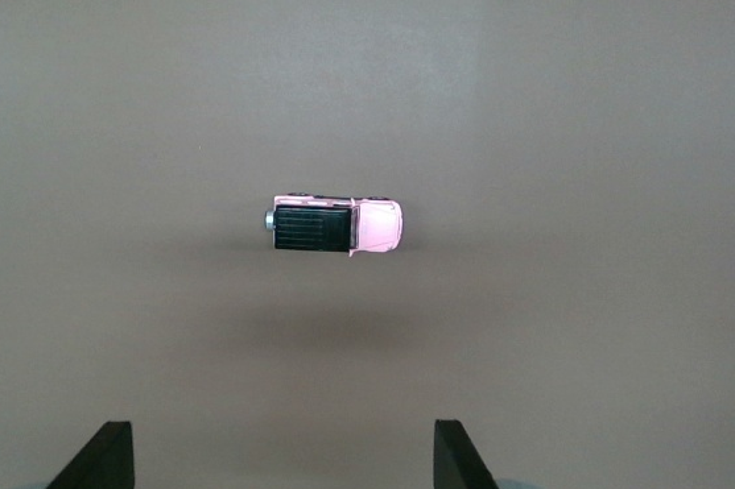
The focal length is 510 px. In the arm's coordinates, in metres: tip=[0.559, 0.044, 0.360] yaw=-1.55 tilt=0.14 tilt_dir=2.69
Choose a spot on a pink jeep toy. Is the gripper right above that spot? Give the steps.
Pink jeep toy: at (305, 222)
Where the gripper would land: (328, 230)
Gap right in the picture ~ -0.021 m
Gap up in the picture ~ 0.008 m
Picture right, in the arm's axes = (cos(yaw), sin(yaw)) = (cos(-1.55), sin(-1.55)) = (0.021, -1.000)
Picture up, in the arm's axes = (-sin(yaw), cos(yaw)) = (1.000, 0.021)
Move = gap right * picture right + gap up * picture up = -0.021 * (0.021, -1.000) + 0.008 * (1.000, 0.021) = (0.008, 0.021) m
Goal = tip + move = (0.559, 0.044) + (0.008, 0.021) = (0.567, 0.065) m
Distance to move = sqrt(0.008**2 + 0.021**2) = 0.022 m
Lined up (within 0.02 m)? 0.022 >= 0.02, so no
